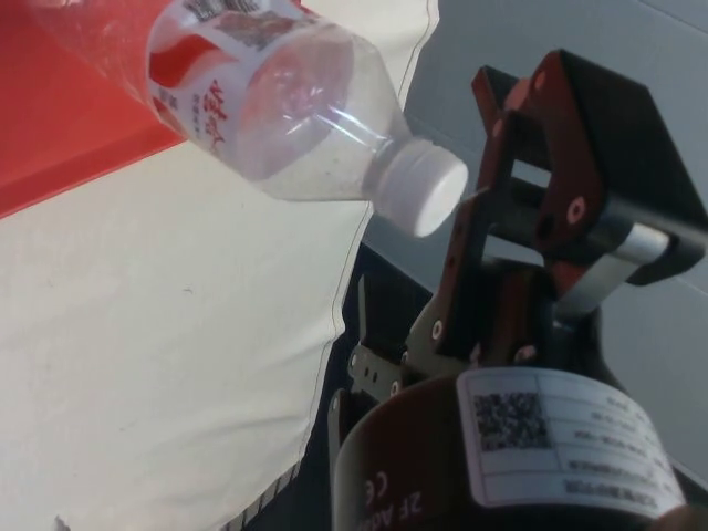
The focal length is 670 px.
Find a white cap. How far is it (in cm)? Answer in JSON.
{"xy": [422, 187], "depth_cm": 22.6}
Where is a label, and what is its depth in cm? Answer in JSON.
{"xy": [207, 44], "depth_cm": 24.1}
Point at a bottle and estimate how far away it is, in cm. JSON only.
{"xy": [281, 93], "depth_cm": 23.0}
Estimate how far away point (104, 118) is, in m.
0.399
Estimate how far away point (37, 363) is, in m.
0.486
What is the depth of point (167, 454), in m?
0.745
